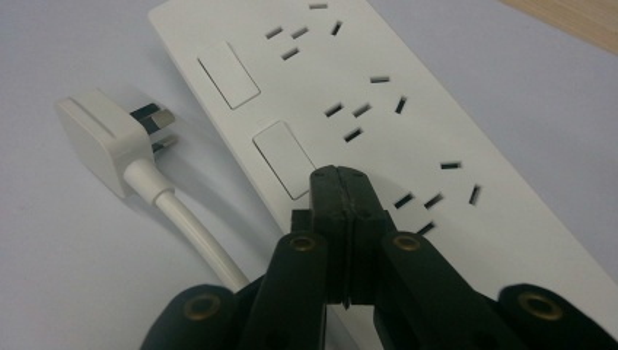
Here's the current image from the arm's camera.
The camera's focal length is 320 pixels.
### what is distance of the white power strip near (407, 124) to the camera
12.4 centimeters

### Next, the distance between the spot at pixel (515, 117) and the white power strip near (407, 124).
6.6 centimeters

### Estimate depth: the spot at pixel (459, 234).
11.3 centimeters

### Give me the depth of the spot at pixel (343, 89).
12.8 centimeters

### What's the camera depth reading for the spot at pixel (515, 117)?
15.0 centimeters

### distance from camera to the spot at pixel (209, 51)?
13.4 centimeters

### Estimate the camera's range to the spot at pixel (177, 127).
15.3 centimeters

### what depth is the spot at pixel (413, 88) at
12.8 centimeters

